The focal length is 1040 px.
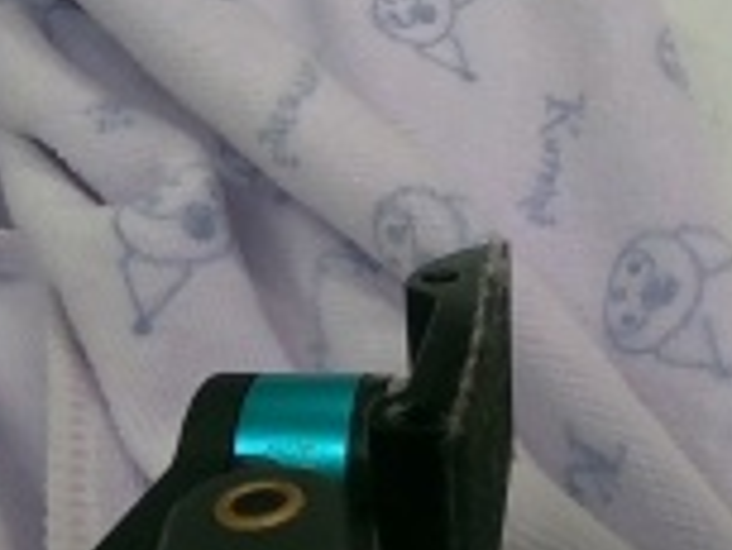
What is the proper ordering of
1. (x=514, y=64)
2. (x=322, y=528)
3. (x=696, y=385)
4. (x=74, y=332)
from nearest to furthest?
1. (x=322, y=528)
2. (x=696, y=385)
3. (x=74, y=332)
4. (x=514, y=64)

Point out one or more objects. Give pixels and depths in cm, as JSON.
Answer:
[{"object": "fabric", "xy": [265, 78], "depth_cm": 17.7}]

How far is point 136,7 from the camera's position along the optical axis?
187mm

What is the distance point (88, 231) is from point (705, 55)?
13.3 cm

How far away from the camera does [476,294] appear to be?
9.2cm

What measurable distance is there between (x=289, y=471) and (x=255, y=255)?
0.347ft

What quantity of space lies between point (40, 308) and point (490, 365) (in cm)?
11.1

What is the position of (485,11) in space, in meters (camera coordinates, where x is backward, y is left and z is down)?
(-0.209, -0.024, -0.053)

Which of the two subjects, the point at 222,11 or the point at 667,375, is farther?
the point at 222,11

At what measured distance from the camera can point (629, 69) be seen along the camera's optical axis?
0.189 m

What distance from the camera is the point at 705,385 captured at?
0.504 ft

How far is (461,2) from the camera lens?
0.694 ft

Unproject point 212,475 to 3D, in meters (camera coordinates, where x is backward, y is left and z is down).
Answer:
(-0.080, 0.011, 0.015)

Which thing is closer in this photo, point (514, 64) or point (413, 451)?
point (413, 451)

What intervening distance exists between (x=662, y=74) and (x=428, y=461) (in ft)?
0.440

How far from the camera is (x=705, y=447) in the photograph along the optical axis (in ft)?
0.481

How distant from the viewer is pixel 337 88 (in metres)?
0.177

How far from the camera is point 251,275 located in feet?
0.586
